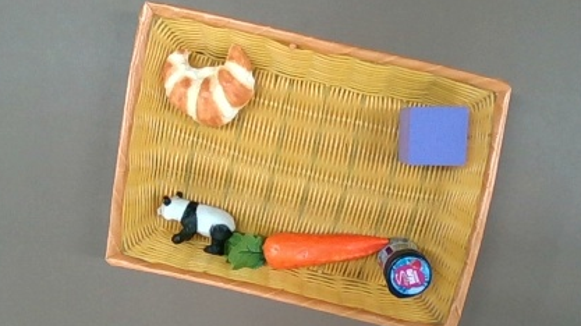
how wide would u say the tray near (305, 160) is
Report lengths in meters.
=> 0.281 m.
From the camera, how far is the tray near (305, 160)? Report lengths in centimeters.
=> 63.7 cm.
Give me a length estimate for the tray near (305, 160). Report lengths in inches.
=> 15.8 in.
